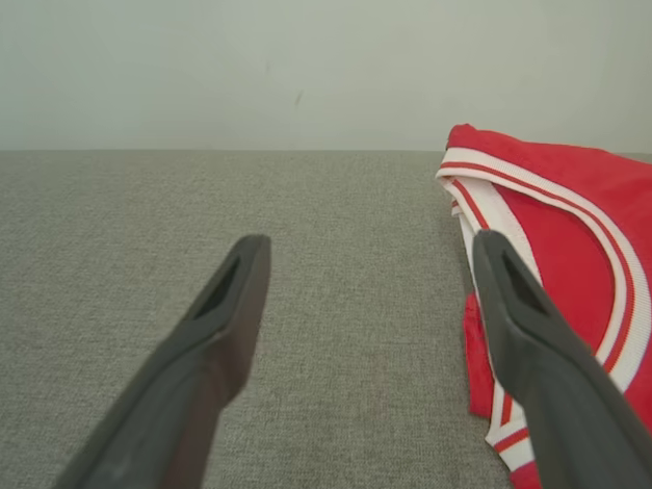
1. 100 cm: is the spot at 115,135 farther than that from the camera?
No
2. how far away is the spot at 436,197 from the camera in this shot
32.4 cm
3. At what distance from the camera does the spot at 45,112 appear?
54.0 cm
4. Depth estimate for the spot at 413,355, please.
21.8 cm
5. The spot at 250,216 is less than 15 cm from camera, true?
No
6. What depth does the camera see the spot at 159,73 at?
50.5 cm
